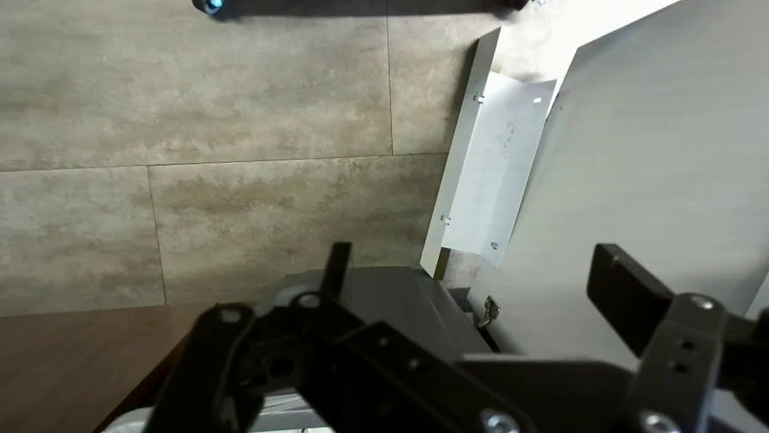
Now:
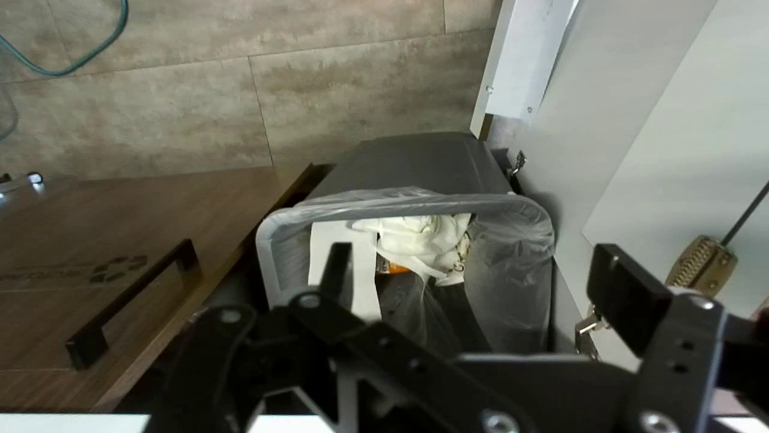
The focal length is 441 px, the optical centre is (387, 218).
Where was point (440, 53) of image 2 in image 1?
[386, 176]
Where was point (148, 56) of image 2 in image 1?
[7, 157]
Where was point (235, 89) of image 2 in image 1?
[125, 205]
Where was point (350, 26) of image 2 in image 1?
[281, 139]
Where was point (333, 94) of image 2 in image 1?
[254, 215]
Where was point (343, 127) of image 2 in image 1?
[264, 256]
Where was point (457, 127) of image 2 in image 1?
[405, 262]
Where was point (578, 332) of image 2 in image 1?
out of view
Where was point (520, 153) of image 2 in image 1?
[489, 299]
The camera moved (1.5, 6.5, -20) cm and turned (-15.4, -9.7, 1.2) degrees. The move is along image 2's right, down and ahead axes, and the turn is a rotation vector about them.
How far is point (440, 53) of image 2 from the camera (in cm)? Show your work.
In image 1: (386, 176)
Lens distortion: small
Without the rotation = (386, 176) rotated by (15.4, 9.7, -1.2) degrees = (462, 47)
Shift in x = 462 - 440 = 22 px
Pixels from centre = 462 - 387 = 75 px
Depth = (focal length · move right - pixels from centre · move ahead) / shift = (441 · 1.5 - 75 · (-20)) / 22 = (661.5 - (-1500)) / 22 = 2161.5 / 22 = 98.2 cm
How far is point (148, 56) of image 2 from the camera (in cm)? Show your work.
In image 1: (7, 157)
Lens distortion: small
Without the rotation = (7, 157) rotated by (15.4, 9.7, -1.2) degrees = (99, 51)
Shift in x = 99 - 148 = -49 px
Pixels from centre = 99 - 387 = -288 px
Depth = (focal length · move right - pixels from centre · move ahead) / shift = (441 · 1.5 - (-288) · (-20)) / (-49) = (661.5 - 5760) / (-49) = -5098.5 / (-49) = 104.1 cm
